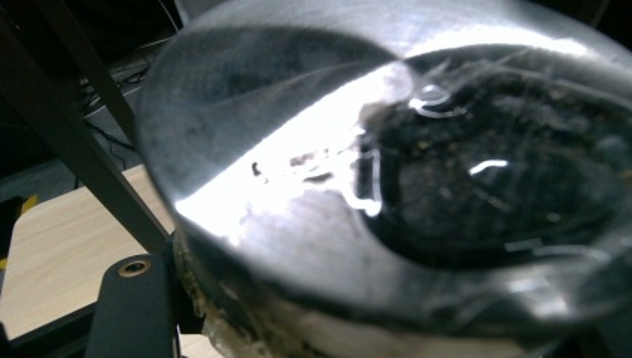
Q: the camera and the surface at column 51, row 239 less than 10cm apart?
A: no
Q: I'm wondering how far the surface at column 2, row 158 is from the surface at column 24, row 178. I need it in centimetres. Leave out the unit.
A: 10.1
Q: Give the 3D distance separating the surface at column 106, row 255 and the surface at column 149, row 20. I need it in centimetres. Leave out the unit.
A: 182.7
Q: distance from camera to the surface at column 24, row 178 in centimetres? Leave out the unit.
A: 131.0
